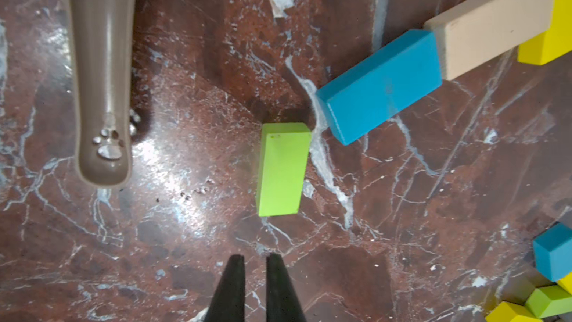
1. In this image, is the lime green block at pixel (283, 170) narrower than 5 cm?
yes
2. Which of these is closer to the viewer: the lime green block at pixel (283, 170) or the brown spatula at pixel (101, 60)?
brown spatula
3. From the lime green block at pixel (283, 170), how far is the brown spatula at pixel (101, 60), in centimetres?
9.4
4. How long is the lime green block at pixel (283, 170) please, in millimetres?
52
